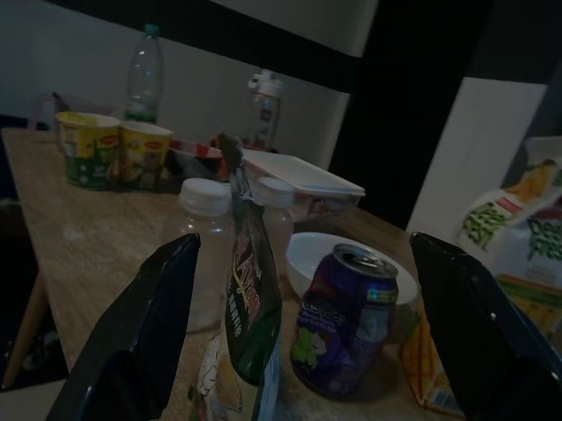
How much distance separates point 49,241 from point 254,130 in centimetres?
47.8

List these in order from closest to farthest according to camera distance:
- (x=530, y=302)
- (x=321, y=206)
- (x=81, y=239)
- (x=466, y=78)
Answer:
1. (x=530, y=302)
2. (x=81, y=239)
3. (x=321, y=206)
4. (x=466, y=78)

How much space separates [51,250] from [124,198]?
7.14 inches

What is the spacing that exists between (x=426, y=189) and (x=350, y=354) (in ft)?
2.099

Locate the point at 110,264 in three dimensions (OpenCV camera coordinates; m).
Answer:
(-0.172, 0.054, 0.349)

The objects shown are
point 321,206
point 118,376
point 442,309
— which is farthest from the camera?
point 321,206

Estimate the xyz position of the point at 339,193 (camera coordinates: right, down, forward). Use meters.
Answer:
(0.083, -0.025, 0.547)

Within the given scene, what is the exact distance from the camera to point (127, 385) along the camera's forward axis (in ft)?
0.215

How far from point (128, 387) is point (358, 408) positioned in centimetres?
23.8

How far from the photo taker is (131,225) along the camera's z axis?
443 millimetres

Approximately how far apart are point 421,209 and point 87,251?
68.5 cm

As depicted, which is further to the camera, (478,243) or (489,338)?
(478,243)

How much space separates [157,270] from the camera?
82 mm

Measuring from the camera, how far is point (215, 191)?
0.887 feet

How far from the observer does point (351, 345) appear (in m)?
0.249

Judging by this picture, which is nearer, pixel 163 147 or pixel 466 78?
pixel 163 147

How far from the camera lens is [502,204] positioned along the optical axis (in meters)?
0.260

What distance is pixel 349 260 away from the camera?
249mm

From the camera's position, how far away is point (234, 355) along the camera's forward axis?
0.437 ft

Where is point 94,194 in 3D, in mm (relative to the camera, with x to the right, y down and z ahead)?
(-273, -23, 507)

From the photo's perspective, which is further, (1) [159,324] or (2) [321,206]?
(2) [321,206]

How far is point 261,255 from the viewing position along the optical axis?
0.120 metres

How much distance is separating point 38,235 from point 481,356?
16.50 inches
